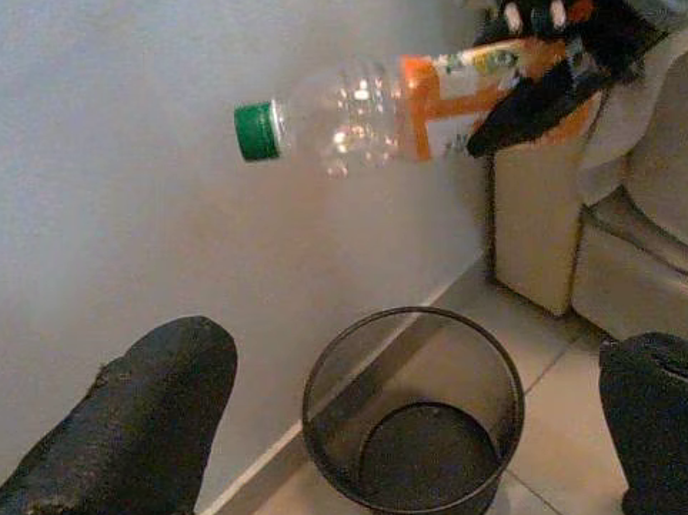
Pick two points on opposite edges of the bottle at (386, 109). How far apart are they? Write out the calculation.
Real size ≈ 14.1 cm
Opposite edges: (239, 138), (512, 86)
Size in pixels = √((512 − 239)² + (138 − 86)²) = 278 px
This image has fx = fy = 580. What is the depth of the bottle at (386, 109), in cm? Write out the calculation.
Distance = focal length × real size / size in pixels = 580 × 14.1 / 278 = 29.4 cm
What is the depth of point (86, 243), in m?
0.446
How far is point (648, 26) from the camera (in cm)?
25.9
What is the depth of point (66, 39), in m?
0.362
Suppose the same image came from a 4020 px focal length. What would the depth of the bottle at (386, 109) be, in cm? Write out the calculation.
Distance = focal length × real size / size in pixels = 4020 × 14.1 / 278 = 203.9 cm
